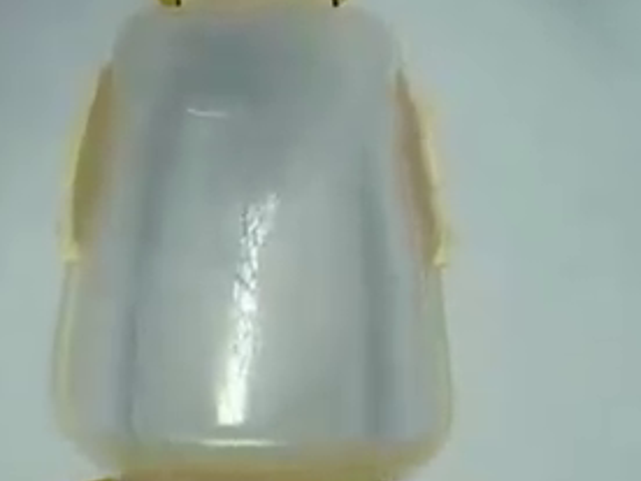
- From this vantage point, how far off is pixel (x=577, y=12)? No need to be exact. Reply in plain English.
- About 35cm.
- Tell me if pixel (x=430, y=447) is nearer to the camera than 8cm.
- No.
- Which is at less depth: pixel (x=107, y=354) or pixel (x=535, y=91)? Reply in plain English.
- pixel (x=107, y=354)
- Would pixel (x=377, y=19) be more than 20cm from the camera in this shot?
- Yes.
- Report the depth value at pixel (x=163, y=121). No need to be exact. Reply in plain English.
- The depth is 22cm.
- If you measured straight from pixel (x=430, y=447) to pixel (x=535, y=91) with a ruler, what would you get? No need to be exact. Reply in plain English.
- Roughly 23cm.
